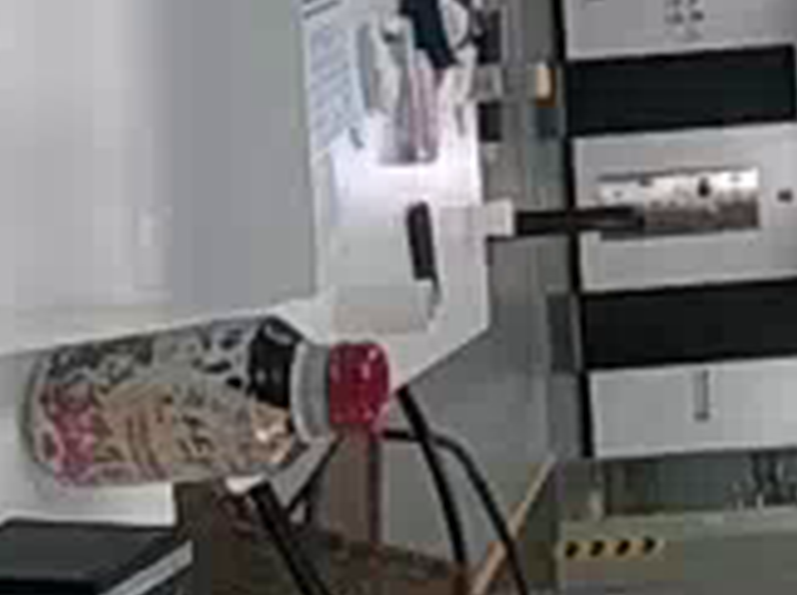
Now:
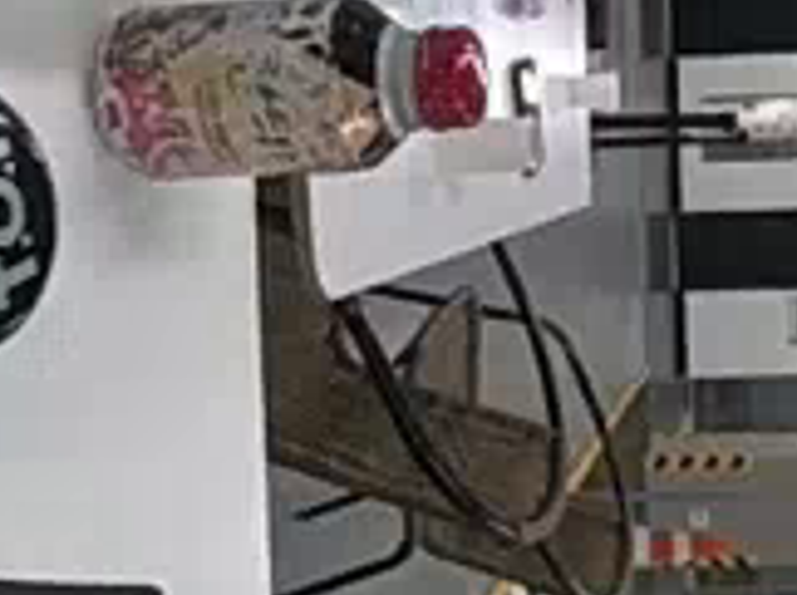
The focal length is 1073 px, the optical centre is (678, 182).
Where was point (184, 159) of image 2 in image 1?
[114, 478]
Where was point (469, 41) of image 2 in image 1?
[371, 355]
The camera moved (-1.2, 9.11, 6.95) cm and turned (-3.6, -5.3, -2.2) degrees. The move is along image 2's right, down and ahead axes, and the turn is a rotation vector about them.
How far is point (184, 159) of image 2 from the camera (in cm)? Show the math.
Match in image 1: (114, 478)
Lens distortion: small
Corrected for the turn = (114, 478) rotated by (3.6, 5.3, 2.2) degrees = (233, 377)
Disparity in y = 377 - 159 = 218 px
Pixels from centre = 377 - 182 = 195 px
Depth = (focal length * move down - pixels from centre * move ahead) / disparity = (1073 * 9.11 - 195 * 6.95) / 218 = (9775.03 - 1355.25) / 218 = 8419.78 / 218 = 38.6 cm
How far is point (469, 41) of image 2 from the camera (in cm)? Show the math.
Match in image 1: (371, 355)
Lens distortion: small
Corrected for the turn = (371, 355) rotated by (3.6, 5.3, 2.2) degrees = (473, 274)
Disparity in y = 274 - 41 = 233 px
Pixels from centre = 274 - 182 = 92 px
Depth = (focal length * move down - pixels from centre * move ahead) / disparity = (1073 * 9.11 - 92 * 6.95) / 233 = (9775.03 - 639.4) / 233 = 9135.63 / 233 = 39.2 cm
